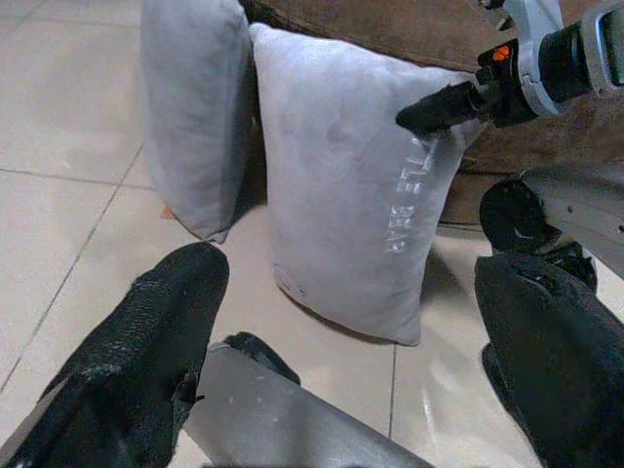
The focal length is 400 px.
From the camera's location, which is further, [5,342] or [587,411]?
[5,342]

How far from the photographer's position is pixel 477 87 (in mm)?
305

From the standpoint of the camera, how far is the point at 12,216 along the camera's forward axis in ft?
2.441

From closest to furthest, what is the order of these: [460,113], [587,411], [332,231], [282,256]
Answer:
[587,411] → [460,113] → [332,231] → [282,256]

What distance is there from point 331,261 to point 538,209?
9.47 inches

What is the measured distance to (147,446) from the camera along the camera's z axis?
6.6 cm

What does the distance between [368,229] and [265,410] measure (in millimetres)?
276

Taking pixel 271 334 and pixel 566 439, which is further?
pixel 271 334

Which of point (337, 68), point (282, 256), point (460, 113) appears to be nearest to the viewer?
point (460, 113)

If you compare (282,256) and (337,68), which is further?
(282,256)

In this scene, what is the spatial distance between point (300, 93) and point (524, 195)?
263 millimetres

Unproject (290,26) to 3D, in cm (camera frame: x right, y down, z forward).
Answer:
(-3.4, -25.2, 48.1)

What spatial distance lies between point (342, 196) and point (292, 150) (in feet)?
0.255

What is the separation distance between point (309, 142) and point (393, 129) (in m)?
0.096

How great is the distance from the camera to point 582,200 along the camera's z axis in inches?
14.03

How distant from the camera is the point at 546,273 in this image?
0.262 ft

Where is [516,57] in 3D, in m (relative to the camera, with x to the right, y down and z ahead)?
(0.138, -0.123, 0.275)

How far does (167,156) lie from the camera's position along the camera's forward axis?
61.3 cm

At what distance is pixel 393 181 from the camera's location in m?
0.403

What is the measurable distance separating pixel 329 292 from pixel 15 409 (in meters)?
0.482

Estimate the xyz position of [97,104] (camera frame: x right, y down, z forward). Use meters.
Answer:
(-0.502, -0.295, 0.900)

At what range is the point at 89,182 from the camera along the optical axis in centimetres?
78.7

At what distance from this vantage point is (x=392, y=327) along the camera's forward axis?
23.73 inches
